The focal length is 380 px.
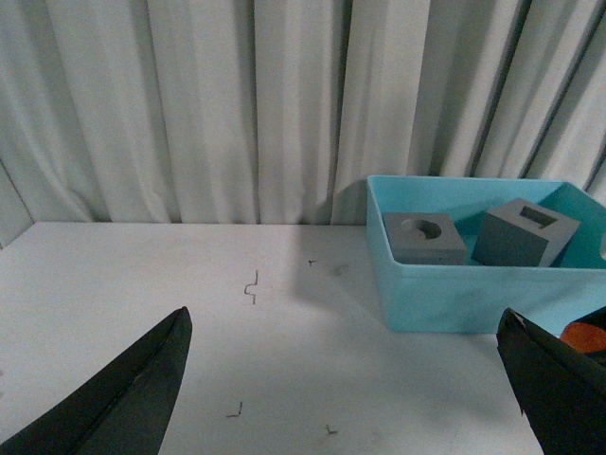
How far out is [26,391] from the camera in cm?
37.6

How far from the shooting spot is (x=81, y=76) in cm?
49.8

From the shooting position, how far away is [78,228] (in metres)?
0.630

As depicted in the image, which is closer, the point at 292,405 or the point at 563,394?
the point at 563,394

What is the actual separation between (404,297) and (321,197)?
0.858ft

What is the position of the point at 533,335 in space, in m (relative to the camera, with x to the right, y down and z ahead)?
(0.054, 0.024, 0.087)

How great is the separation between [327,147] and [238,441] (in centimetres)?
40.2

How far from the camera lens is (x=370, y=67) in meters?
0.486

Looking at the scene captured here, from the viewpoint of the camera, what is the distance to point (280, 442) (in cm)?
33.5

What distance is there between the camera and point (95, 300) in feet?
1.605

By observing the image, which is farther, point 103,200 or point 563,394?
point 103,200

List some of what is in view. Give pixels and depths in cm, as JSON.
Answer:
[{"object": "box", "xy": [454, 300], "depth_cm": 41.0}]

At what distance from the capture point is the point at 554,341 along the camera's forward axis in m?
0.085

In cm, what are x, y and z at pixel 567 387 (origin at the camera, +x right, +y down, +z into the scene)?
(5.4, 3.2, 7.7)

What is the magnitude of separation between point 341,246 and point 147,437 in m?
0.527

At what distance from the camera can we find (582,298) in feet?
1.319

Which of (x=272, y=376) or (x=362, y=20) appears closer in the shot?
(x=272, y=376)

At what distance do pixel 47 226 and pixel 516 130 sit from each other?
0.766 metres
